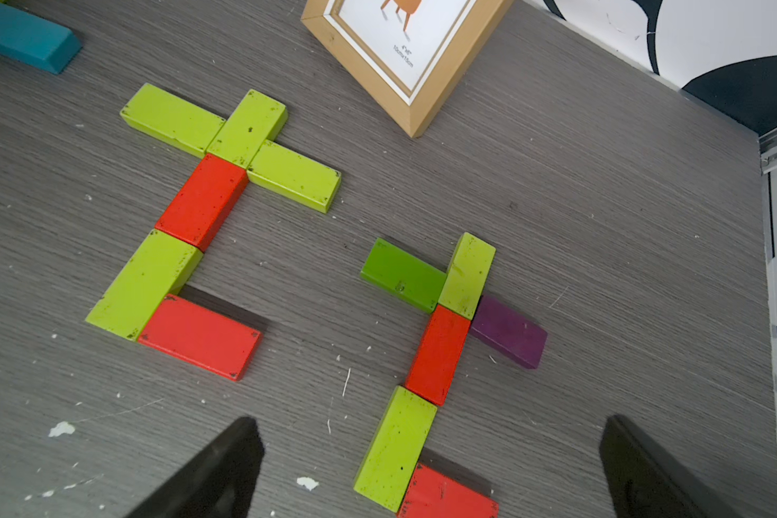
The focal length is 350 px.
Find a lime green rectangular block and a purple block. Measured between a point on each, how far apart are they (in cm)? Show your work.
Lime green rectangular block: at (401, 433), depth: about 22.6 cm
Purple block: at (500, 327), depth: about 26.7 cm
Difference in the image plane: about 8.7 cm
Depth difference = 26.7 - 22.6 = 4.1 cm
Straight-line distance = sqrt(difference in the image plane^2 + depth difference^2) = sqrt(8.7^2 + 4.1^2) = 9.6 cm
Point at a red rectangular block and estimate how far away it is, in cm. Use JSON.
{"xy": [444, 508], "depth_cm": 22.0}
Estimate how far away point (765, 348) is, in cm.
34.4
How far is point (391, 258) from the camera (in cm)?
26.0
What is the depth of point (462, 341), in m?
0.254
